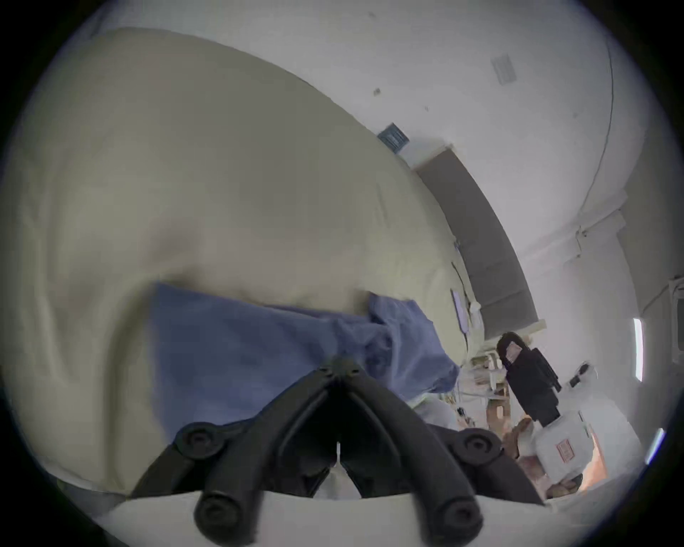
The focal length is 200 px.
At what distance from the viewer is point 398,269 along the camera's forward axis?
404 mm

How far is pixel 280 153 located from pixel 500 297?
1.01 metres

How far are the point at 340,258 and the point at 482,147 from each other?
1.60m

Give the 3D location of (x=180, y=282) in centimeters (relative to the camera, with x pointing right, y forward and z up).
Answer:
(-13.0, 12.8, -0.7)

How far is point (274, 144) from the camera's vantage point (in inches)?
10.99

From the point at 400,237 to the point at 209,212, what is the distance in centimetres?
41.9

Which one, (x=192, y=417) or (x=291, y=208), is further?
(x=291, y=208)

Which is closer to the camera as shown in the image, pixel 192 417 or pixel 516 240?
pixel 192 417

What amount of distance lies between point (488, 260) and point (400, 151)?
85.8 centimetres

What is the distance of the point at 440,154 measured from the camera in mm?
1070

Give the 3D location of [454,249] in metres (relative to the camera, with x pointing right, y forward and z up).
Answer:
(0.535, 0.867, 0.118)

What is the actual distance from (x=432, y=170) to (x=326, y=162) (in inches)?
40.91

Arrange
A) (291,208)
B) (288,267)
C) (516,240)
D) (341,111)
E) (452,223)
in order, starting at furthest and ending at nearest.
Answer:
(516,240)
(452,223)
(341,111)
(291,208)
(288,267)

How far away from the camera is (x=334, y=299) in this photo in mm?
244

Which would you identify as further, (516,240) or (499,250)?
(516,240)

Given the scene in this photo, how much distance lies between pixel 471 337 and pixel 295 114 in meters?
0.93

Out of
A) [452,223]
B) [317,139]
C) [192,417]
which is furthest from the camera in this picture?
[452,223]

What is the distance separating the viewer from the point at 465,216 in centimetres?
92.1

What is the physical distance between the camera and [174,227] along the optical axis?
0.14m

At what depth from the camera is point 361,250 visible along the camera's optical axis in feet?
1.09

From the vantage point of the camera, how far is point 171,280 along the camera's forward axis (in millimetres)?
124

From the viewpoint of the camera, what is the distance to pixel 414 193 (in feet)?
2.65

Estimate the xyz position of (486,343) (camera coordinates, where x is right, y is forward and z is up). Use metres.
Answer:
(0.693, 0.781, -0.334)
